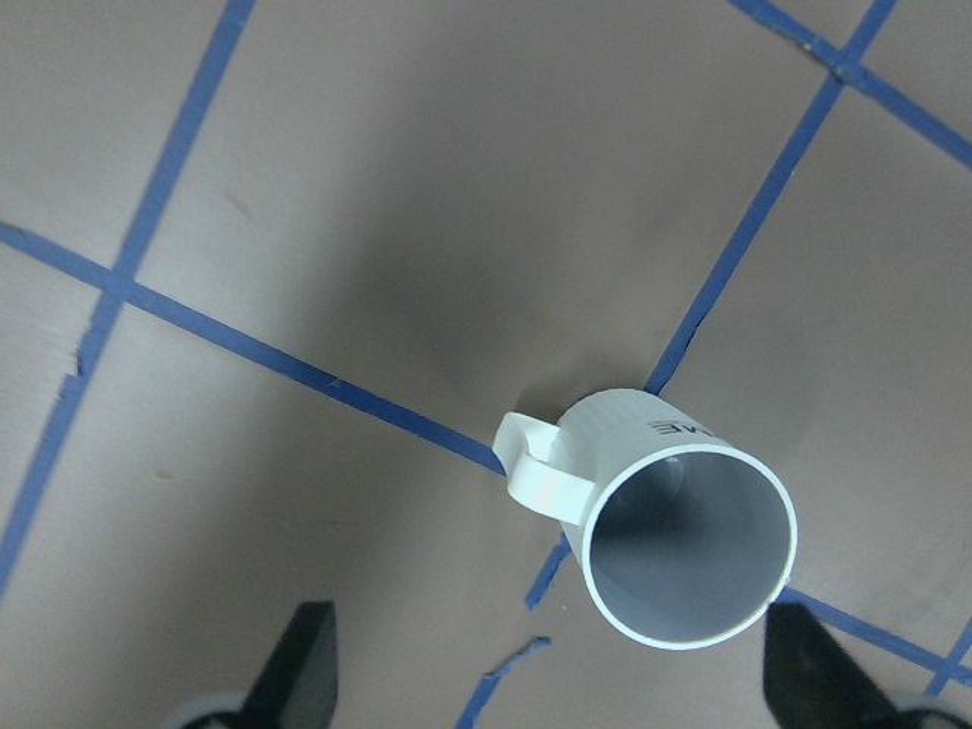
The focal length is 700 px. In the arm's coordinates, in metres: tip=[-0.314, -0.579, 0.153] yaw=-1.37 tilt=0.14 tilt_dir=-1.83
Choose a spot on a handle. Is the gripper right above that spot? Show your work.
Handle: at (558, 494)
Where the gripper would land: (469, 420)
Offset right in the image ≈ 0.026 m
Offset up in the image ≈ -0.008 m
Image right, in the arm's axes = (cos(yaw), sin(yaw)) = (cos(-1.37), sin(-1.37)) = (0.199, -0.980)
Image up, in the arm's axes = (-sin(yaw), cos(yaw)) = (0.980, 0.199)
Move = offset right · image right + offset up · image up = 0.026 · (0.199, -0.980) + (-0.008) · (0.980, 0.199) = (-0.003, -0.027) m
Target = tip + move = (-0.314, -0.579) + (-0.003, -0.027) = (-0.317, -0.606) m
Length of the move = √((-0.003)² + (-0.027)²) = 0.027 m
Lined up (within 0.02 m)? 0.027 ≥ 0.02, so no
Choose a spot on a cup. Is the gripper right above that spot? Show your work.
Cup: at (679, 524)
Where the gripper would land: (469, 420)
Offset right in the image ≈ 0.095 m
Offset up in the image ≈ -0.048 m
Image right, in the arm's axes = (cos(yaw), sin(yaw)) = (cos(-1.37), sin(-1.37)) = (0.199, -0.980)
Image up, in the arm's axes = (-sin(yaw), cos(yaw)) = (0.980, 0.199)
Move = offset right · image right + offset up · image up = 0.095 · (0.199, -0.980) + (-0.048) · (0.980, 0.199) = (-0.028, -0.103) m
Target = tip + move = (-0.314, -0.579) + (-0.028, -0.103) = (-0.342, -0.682) m
Length of the move = √((-0.028)² + (-0.103)²) = 0.107 m
Lined up (within 0.02 m)? 0.107 ≥ 0.02, so no
